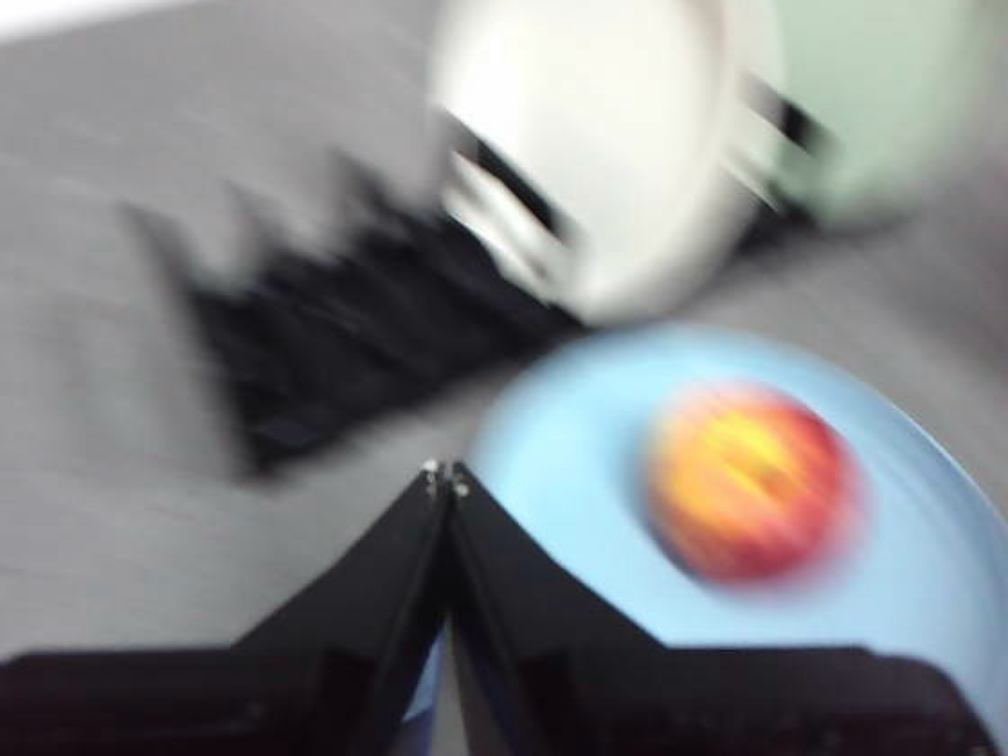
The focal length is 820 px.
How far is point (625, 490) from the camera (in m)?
0.36
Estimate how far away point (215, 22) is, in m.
0.69
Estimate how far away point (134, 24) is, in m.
0.69
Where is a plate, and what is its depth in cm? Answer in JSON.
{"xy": [576, 431], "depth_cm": 37.7}
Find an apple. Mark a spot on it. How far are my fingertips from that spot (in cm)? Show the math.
Where the fingertips would meet: at (452, 521), depth ≈ 12.3 cm
Apple: at (749, 483), depth ≈ 28.8 cm
Forward = object depth - fingertip depth = 28.8 - 12.3 = 16.5 cm
Right of the fingertips ≈ 10.6 cm
Down from the fingertips ≈ 2.6 cm
Straight-line distance = √(forward² + right² + down²) = √(16.5² + 10.6² + 2.6²) = 19.8 cm
